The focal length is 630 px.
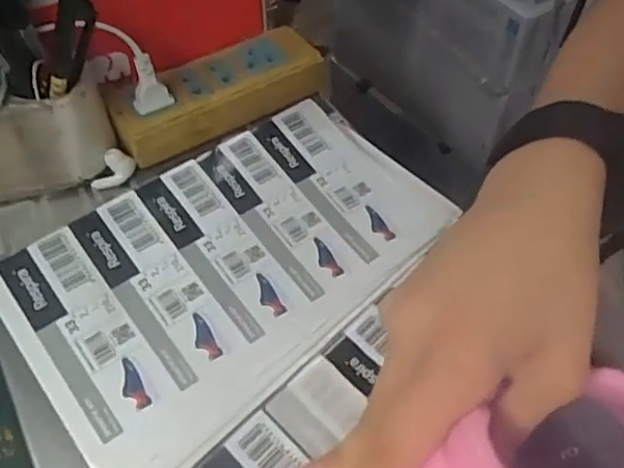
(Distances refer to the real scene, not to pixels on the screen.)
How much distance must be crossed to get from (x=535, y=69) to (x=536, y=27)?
69 mm

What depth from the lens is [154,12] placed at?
1.445 feet

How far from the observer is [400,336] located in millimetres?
231

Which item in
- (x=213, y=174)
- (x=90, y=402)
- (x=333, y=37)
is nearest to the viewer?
(x=90, y=402)

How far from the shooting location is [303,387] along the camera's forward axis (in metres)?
0.334

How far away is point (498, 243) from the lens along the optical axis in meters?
0.249

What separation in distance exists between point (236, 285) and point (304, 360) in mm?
61

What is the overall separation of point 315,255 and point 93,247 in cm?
12.9

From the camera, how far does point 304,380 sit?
1.100 feet

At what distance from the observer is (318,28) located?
3.357 feet

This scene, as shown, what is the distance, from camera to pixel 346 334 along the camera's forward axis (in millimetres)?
356

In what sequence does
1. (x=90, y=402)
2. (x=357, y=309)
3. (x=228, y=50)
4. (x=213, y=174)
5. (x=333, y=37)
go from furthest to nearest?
(x=333, y=37), (x=228, y=50), (x=213, y=174), (x=357, y=309), (x=90, y=402)

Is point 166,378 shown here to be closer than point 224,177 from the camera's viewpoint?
Yes

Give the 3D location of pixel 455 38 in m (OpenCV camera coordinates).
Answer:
(0.203, -0.277, 0.878)

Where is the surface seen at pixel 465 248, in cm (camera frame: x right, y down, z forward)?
(6.3, 0.6, 25.4)

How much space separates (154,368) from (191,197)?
110mm

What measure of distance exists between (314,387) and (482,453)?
0.434 feet

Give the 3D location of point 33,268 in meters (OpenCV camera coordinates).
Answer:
(-0.156, 0.019, 0.367)

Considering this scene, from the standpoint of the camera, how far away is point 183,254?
1.248 feet

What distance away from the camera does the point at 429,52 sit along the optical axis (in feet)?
2.994

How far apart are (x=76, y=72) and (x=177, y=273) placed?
0.134 meters

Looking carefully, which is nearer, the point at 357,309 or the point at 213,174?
the point at 357,309
